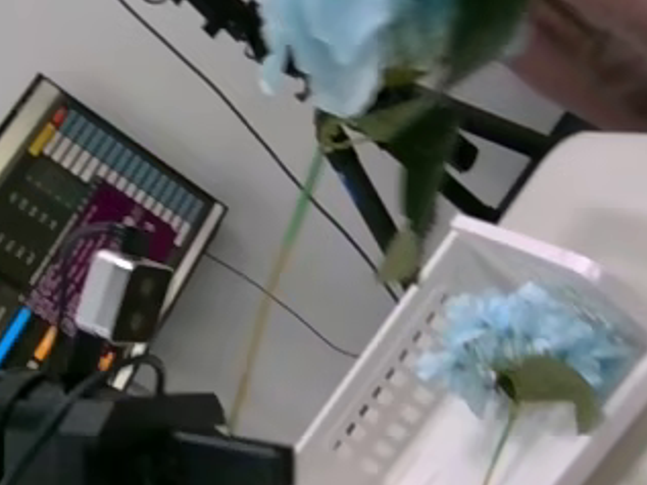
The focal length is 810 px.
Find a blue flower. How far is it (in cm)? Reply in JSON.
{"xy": [470, 349], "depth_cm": 75.3}
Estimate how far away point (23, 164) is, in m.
2.094
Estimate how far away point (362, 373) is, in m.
0.880
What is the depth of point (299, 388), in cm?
250.6
